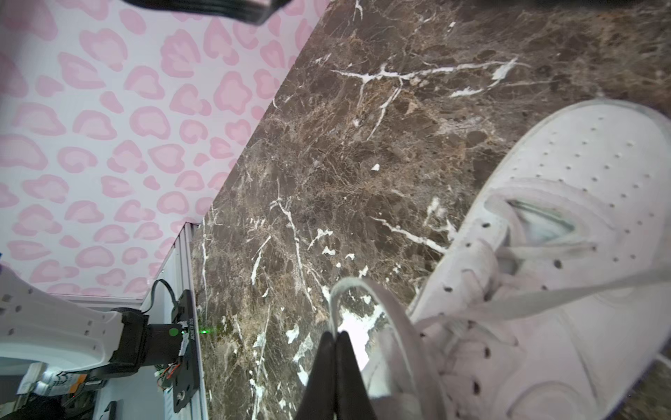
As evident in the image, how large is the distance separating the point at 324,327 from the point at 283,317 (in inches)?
2.85

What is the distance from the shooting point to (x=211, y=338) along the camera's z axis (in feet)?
1.326

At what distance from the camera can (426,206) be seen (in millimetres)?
225

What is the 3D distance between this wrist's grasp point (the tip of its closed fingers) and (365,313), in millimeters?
149

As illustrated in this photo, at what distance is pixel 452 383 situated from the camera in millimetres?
93

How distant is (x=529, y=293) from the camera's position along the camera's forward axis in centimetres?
10.4

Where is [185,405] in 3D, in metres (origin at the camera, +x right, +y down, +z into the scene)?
(-0.246, 0.300, 0.385)

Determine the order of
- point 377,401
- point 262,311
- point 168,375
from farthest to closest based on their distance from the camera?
point 168,375 > point 262,311 > point 377,401

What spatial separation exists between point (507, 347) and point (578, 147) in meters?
0.101

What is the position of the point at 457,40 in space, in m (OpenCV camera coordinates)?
(0.135, -0.176, 0.259)

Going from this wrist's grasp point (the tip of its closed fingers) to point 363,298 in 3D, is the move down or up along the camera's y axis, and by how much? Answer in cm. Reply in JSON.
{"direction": "down", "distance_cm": 3.3}

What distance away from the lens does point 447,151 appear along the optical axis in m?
0.228

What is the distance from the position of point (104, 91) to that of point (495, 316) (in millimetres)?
686

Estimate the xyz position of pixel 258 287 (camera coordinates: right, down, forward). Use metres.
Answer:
(-0.116, 0.109, 0.358)

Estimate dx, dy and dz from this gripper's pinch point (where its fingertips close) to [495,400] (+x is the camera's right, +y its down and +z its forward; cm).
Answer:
(6.4, 2.0, -0.2)

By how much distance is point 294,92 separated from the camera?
0.475m

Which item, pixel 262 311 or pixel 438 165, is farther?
pixel 262 311

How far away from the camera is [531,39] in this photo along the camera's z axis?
0.208 meters

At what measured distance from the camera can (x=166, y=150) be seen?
55.9 cm

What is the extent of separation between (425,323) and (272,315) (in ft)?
0.861

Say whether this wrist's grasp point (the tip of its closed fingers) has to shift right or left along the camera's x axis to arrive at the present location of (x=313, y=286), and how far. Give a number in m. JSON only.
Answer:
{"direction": "left", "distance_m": 0.025}

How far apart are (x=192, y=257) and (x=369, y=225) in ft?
1.632

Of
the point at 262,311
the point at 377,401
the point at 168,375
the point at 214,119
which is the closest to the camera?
the point at 377,401

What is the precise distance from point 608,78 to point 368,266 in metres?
0.227

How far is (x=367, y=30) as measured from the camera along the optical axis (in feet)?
1.229

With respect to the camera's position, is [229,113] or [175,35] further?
[229,113]
